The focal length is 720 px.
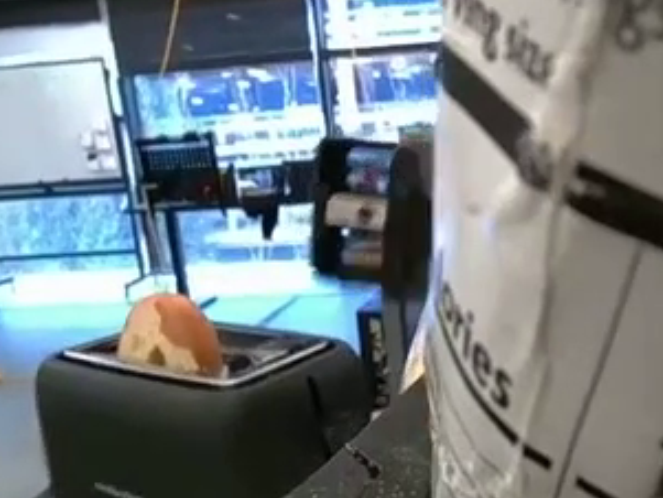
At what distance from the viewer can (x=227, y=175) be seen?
4.56m

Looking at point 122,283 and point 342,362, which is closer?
point 342,362

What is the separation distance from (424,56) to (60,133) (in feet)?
8.08

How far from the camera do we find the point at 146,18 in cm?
497.5

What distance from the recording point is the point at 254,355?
19.84 inches

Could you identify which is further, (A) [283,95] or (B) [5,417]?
(A) [283,95]

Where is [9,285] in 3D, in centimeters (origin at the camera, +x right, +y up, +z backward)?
(-208.8, -25.0, -529.0)

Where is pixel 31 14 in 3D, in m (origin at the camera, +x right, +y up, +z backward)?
(-1.864, 1.498, -5.093)

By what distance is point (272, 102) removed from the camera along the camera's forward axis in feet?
15.76

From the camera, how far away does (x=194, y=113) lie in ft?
16.12

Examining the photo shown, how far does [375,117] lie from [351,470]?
187.94 inches

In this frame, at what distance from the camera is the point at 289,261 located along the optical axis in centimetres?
488.6

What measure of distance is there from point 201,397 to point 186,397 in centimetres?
1.2

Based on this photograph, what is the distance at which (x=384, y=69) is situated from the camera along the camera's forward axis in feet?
15.45

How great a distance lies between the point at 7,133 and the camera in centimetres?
526.3

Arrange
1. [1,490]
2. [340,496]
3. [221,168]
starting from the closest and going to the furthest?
[340,496], [1,490], [221,168]

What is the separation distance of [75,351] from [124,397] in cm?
9.4

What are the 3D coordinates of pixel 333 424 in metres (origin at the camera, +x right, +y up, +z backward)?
(0.003, -0.114, -0.472)

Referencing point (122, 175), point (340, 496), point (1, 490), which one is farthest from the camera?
point (122, 175)

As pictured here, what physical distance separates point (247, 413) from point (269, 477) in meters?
0.04

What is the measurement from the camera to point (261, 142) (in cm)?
484.0

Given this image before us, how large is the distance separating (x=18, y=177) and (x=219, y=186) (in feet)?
5.25

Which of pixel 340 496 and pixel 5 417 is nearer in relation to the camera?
pixel 340 496
